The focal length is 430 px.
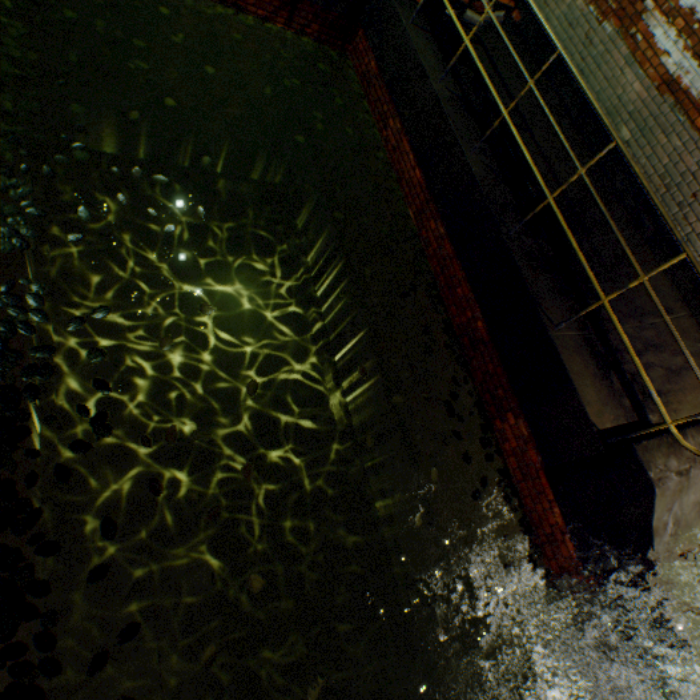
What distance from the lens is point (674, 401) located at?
478 centimetres

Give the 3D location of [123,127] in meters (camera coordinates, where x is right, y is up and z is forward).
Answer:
(-4.04, 3.93, 7.66)

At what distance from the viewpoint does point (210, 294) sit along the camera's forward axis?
863cm

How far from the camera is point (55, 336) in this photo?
6.36 meters

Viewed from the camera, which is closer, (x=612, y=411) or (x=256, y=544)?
(x=612, y=411)

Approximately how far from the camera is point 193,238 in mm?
8849

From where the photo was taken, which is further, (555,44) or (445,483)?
(445,483)

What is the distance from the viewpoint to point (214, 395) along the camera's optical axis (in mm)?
7734

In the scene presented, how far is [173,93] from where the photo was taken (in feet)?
24.2

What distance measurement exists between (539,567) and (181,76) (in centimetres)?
881

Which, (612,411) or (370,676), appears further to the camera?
(370,676)

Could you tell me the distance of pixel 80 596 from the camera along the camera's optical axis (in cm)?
516

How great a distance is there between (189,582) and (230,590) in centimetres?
66

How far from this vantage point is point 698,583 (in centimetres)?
392

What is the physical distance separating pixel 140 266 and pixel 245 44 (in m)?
4.19

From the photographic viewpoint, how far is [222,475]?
7170 millimetres

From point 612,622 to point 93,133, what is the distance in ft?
33.4

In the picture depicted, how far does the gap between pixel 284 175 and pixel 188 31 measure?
131 inches

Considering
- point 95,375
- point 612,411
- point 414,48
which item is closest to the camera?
point 612,411

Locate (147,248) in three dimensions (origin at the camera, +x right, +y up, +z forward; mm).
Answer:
(-3973, 1964, 8334)

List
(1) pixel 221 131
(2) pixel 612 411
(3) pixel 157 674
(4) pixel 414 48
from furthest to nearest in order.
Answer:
1. (1) pixel 221 131
2. (4) pixel 414 48
3. (3) pixel 157 674
4. (2) pixel 612 411

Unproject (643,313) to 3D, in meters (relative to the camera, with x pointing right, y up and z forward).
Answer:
(3.56, 0.43, 5.25)

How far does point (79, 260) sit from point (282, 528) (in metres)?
5.74
